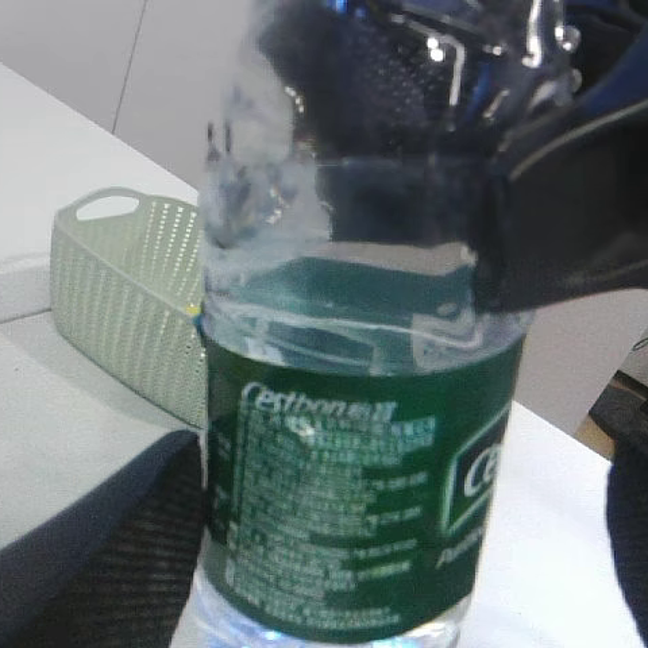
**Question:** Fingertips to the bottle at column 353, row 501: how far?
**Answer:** 0.027 m

